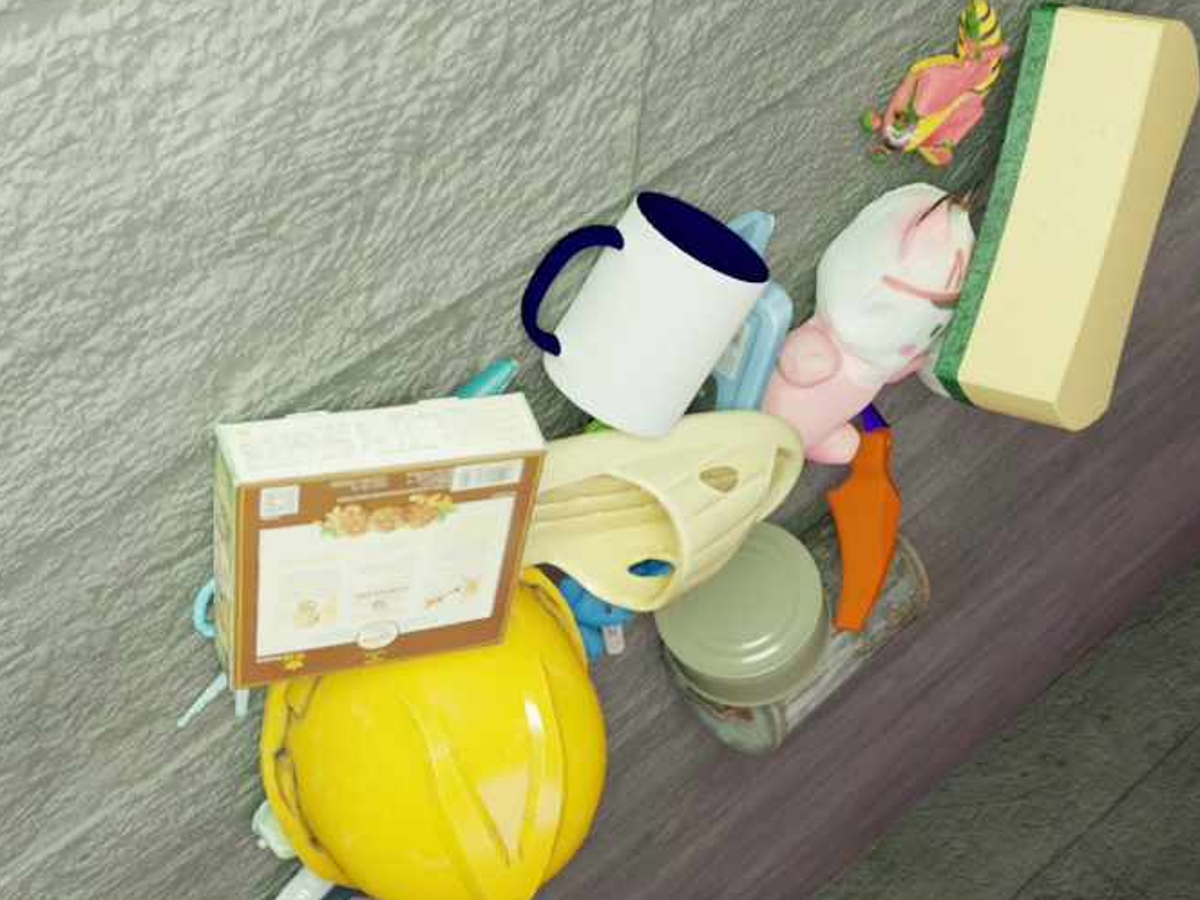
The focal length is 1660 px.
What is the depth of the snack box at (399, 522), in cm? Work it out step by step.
Edge pixels: (213, 534), (526, 534)
Real size ≈ 14.8 cm
Size in the image = 526 − 213 = 313 px
Depth = focal length × real size / size in the image = 1660 × 14.8 / 313 = 78.5 cm
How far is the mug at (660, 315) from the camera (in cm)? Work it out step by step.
Edge pixels: (704, 211), (577, 408)
Real size ≈ 11.8 cm
Size in the image = √((704 − 577)² + (408 − 211)²) = 234 px
Depth = focal length × real size / size in the image = 1660 × 11.8 / 234 = 83.7 cm
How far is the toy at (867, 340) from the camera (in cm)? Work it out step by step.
Edge pixels: (943, 189), (821, 464)
Real size ≈ 19.1 cm
Size in the image = √((943 − 821)² + (464 − 189)²) = 301 px
Depth = focal length × real size / size in the image = 1660 × 19.1 / 301 = 105.3 cm
